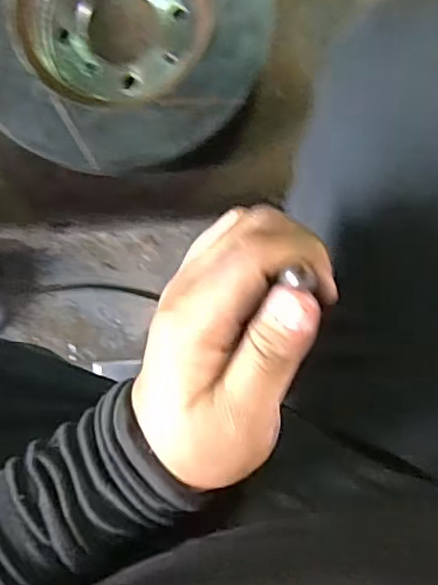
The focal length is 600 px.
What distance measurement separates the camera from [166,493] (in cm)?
24.2

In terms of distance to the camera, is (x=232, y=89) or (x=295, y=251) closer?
(x=295, y=251)

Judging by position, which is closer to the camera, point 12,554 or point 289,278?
point 289,278

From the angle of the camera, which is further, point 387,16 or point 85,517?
point 387,16

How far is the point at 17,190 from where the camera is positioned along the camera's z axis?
524 millimetres

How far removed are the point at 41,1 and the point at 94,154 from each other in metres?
0.142

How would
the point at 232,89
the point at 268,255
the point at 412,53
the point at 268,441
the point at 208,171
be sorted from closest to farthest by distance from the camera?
the point at 268,255, the point at 268,441, the point at 412,53, the point at 232,89, the point at 208,171

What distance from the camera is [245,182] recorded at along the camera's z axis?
527mm

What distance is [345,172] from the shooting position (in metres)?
0.316

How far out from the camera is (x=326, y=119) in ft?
1.082

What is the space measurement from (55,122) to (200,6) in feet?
0.489

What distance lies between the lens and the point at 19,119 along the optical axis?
479 millimetres

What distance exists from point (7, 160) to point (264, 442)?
0.390m

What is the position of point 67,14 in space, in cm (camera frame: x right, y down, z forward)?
(-12.9, -23.7, 50.9)

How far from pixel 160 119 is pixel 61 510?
317 millimetres

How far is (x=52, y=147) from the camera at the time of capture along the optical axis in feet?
1.582

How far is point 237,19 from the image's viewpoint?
1.541ft

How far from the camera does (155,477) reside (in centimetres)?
24.0

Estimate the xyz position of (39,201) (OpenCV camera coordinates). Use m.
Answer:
(-0.159, -0.080, 0.533)

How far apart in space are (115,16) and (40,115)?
0.115 metres

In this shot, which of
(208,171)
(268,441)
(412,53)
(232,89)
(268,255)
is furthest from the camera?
(208,171)

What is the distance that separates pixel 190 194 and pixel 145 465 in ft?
1.079

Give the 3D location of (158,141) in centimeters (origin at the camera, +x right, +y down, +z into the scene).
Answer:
(-4.8, -12.0, 47.5)
